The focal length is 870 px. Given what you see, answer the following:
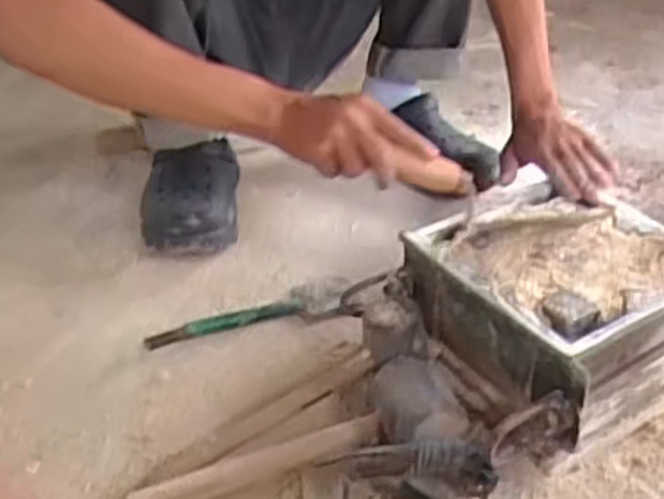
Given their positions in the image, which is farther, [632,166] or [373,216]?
[632,166]

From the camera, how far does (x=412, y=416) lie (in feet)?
2.318

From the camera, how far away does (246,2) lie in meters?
0.988

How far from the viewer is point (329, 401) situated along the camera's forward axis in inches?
31.67

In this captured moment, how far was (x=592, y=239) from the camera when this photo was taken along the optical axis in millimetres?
845

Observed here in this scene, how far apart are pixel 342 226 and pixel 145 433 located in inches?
14.33

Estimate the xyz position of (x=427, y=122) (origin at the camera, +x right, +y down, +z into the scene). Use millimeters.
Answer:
(128, -171, 1173)

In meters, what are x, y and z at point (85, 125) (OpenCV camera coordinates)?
(-0.353, -0.178, 1.271)

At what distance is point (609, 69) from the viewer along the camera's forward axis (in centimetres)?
160.8

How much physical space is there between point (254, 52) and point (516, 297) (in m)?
0.445

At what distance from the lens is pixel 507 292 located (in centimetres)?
76.9

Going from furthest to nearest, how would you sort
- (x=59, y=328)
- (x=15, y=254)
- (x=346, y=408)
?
(x=15, y=254) > (x=59, y=328) > (x=346, y=408)

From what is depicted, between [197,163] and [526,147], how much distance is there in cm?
38.3

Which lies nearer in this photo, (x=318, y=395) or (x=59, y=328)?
(x=318, y=395)

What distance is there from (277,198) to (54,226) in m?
0.273

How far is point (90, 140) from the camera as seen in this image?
1.267 meters

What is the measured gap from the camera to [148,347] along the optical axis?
34.54 inches

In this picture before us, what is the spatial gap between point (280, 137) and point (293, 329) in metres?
0.223

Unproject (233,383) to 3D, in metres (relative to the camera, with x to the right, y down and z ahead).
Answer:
(-0.096, 0.131, 0.861)

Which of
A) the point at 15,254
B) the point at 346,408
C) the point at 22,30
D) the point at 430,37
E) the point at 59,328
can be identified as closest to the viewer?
the point at 22,30

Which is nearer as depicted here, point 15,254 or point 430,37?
point 15,254

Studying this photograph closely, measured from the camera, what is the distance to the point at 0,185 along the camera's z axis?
116.3 centimetres

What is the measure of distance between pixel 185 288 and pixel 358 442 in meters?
0.301
